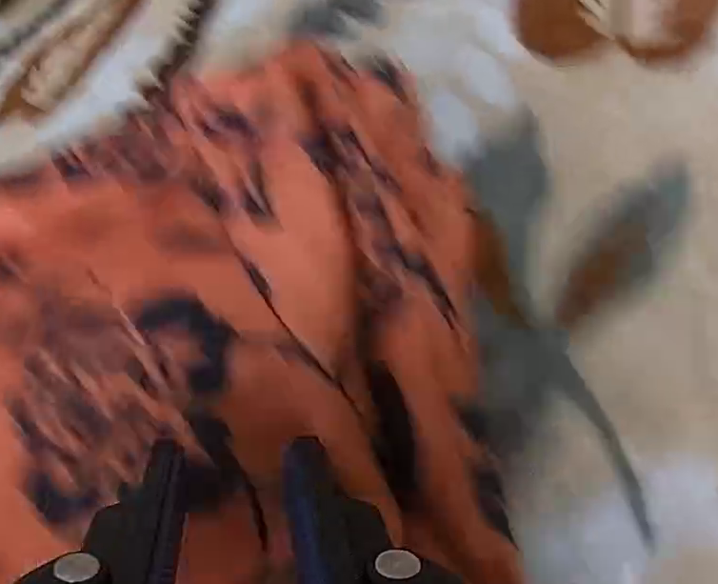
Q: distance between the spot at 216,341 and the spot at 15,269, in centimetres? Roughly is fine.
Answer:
9 centimetres.
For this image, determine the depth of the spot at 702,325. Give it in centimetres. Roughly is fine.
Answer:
16 centimetres.
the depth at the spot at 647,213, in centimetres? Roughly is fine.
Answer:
19 centimetres.
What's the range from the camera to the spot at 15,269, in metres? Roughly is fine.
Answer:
0.18 metres.
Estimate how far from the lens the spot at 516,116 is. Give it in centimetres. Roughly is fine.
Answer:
22 centimetres.
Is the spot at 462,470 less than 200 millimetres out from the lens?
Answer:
Yes.
